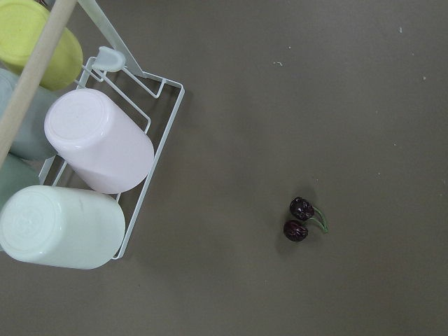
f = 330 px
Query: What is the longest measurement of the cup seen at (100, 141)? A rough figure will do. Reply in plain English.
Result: That's around 4 inches.
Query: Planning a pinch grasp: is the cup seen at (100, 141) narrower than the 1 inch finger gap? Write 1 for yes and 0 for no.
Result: 0
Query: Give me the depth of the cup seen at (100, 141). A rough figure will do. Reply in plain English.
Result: Depth: 10 inches.
